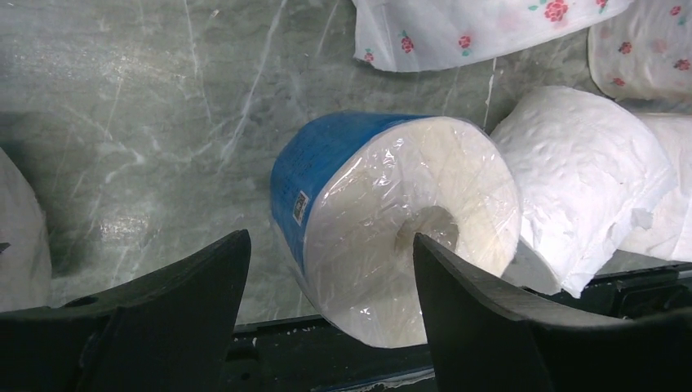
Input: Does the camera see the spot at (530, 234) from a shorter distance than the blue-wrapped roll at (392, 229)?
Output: nope
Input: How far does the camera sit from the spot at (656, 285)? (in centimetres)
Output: 42.7 centimetres
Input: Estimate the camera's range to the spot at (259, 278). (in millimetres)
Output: 248 millimetres
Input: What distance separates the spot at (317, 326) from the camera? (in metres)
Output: 0.274 metres
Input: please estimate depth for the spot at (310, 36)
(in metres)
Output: 0.218 metres
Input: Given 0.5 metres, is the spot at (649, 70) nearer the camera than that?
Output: yep
